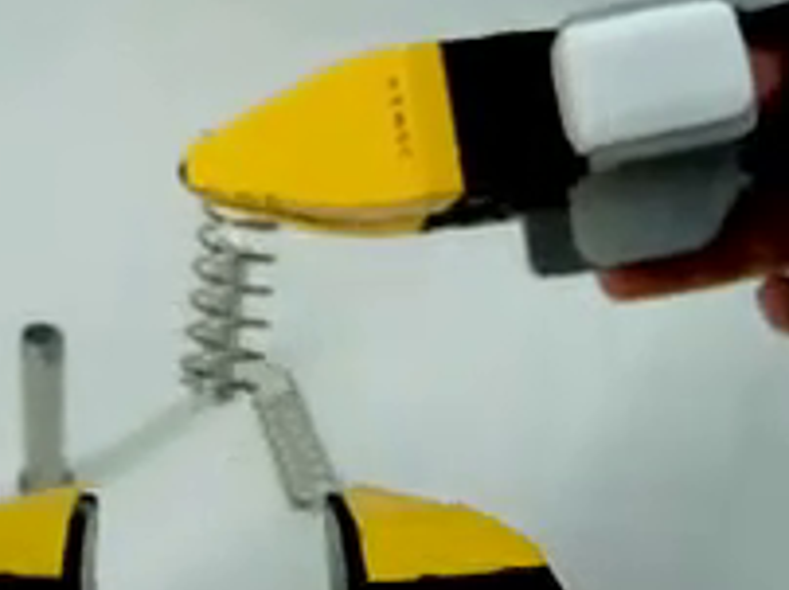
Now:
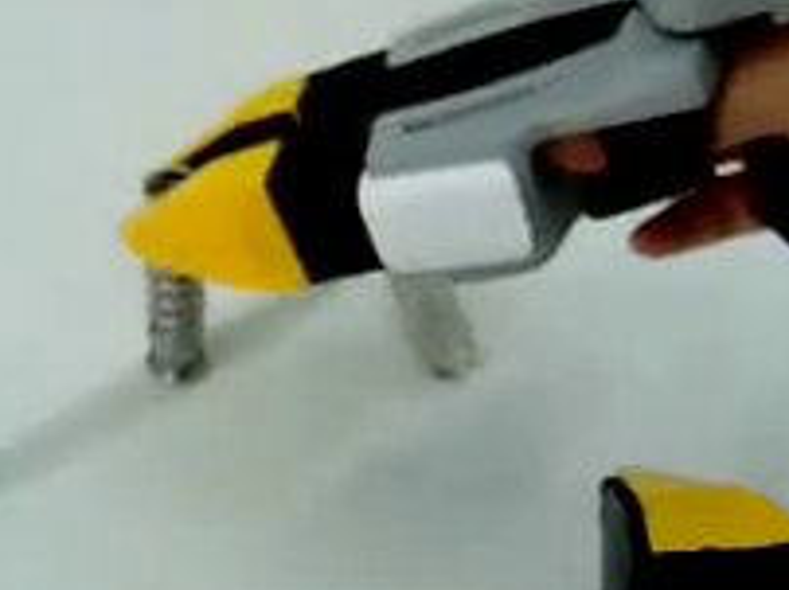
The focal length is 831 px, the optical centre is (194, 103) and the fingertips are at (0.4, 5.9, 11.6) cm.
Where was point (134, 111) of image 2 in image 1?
[14, 235]
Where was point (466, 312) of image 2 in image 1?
[321, 436]
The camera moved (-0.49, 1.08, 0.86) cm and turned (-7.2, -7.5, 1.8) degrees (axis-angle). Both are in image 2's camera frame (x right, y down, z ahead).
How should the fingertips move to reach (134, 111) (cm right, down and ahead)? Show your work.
Same point in image 1: (14, 235)
Lens distortion: too large to triangulate
Depth by eye ~ 35.6 cm
Right of the camera = (x - centre x) * depth / focal length = (134 - 194) * 35.6 / 831 = -2.6 cm
Down from the camera = (y - centre y) * depth / focal length = (111 - 103) * 35.6 / 831 = 0.3 cm
Offset = (right, down, depth) - fingertips = (-2.6, 0.3, 35.6) - (0.4, 5.9, 11.6) = (-3.0, -5.6, 24.0) cm
If I closed now, would that point be between the fingertips? no
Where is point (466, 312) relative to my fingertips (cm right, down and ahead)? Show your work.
Same point in image 1: (321, 436)
Lens distortion: too large to triangulate
Depth by eye ~ 24.6 cm
Right of the camera ~ 8.6 cm
Down from the camera ~ 6.6 cm
Offset = (right, down, depth) - fingertips = (8.6, 6.6, 24.6) - (0.4, 5.9, 11.6) = (8.2, 0.7, 13.0) cm
If I closed now, would that point be between the fingertips? no
